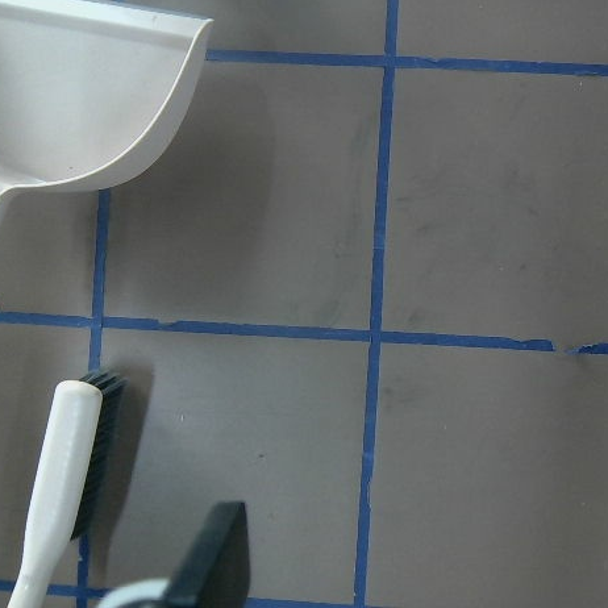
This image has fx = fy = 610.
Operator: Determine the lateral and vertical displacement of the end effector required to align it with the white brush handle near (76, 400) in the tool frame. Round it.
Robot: It's 25 centimeters left and 6 centimeters down.
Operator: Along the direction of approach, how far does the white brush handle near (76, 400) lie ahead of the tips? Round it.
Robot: The white brush handle near (76, 400): 31 centimeters.
